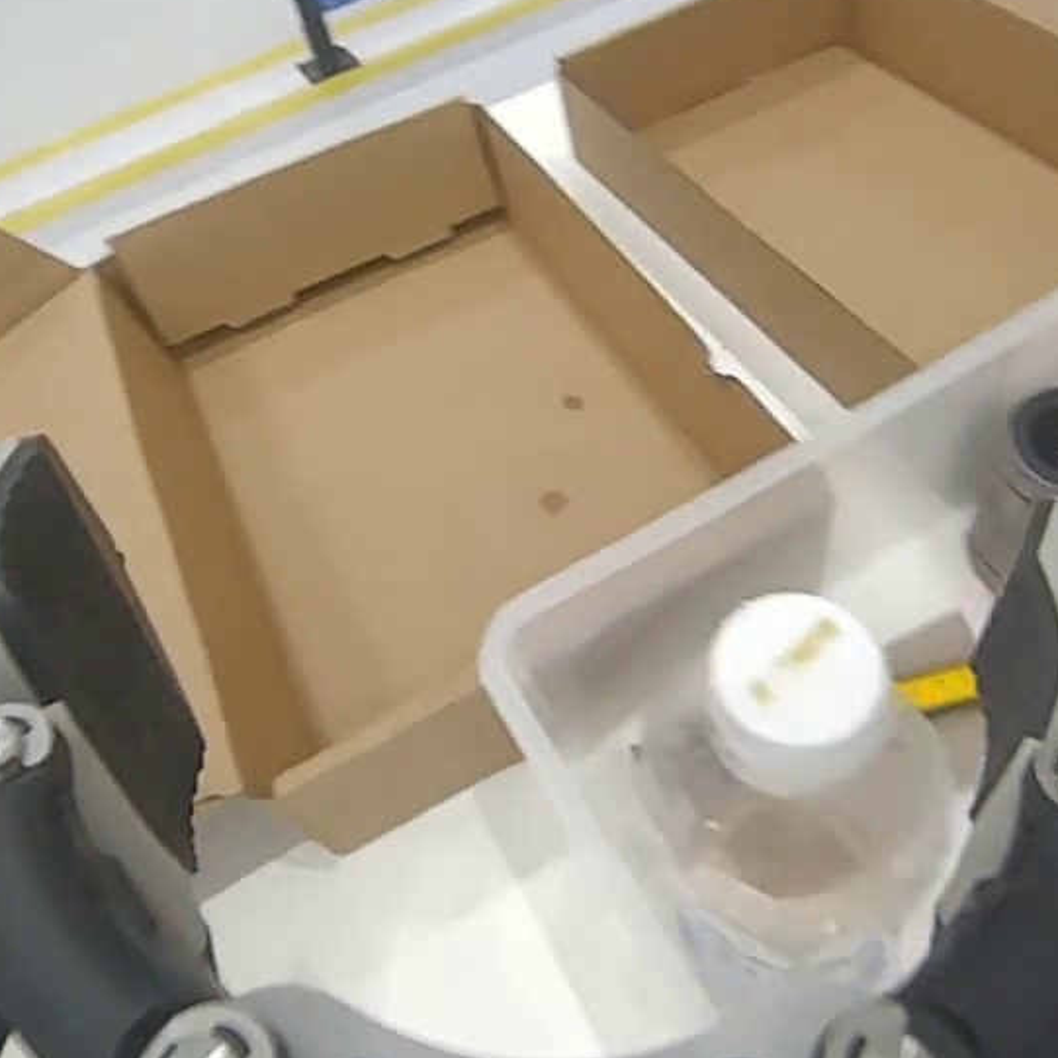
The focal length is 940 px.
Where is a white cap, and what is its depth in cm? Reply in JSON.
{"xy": [798, 685], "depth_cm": 15.7}
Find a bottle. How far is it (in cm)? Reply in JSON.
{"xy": [798, 798], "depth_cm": 16.4}
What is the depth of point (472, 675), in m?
0.297
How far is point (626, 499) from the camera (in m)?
0.408
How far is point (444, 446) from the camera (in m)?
0.444
